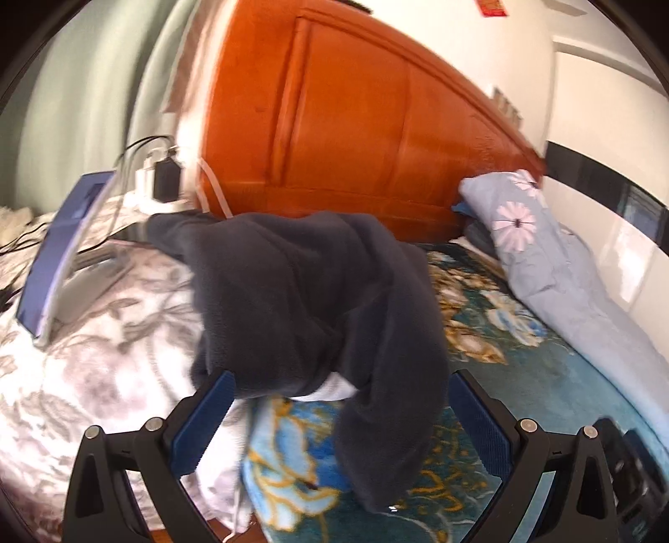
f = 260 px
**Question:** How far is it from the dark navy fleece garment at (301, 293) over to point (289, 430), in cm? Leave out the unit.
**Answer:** 11.3

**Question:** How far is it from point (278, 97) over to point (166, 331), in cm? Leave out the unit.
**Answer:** 42.6

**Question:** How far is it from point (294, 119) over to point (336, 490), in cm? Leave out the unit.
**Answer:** 51.9

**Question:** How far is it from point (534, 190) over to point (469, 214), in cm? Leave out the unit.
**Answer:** 26.5

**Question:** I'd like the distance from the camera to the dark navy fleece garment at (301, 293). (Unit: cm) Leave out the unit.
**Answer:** 19.7

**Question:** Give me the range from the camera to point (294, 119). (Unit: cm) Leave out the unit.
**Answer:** 38.2

